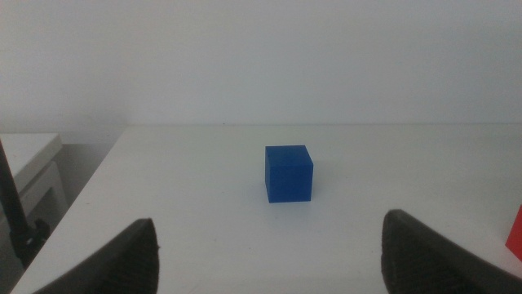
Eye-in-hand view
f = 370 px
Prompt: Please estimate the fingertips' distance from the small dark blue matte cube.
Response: 11.6 inches

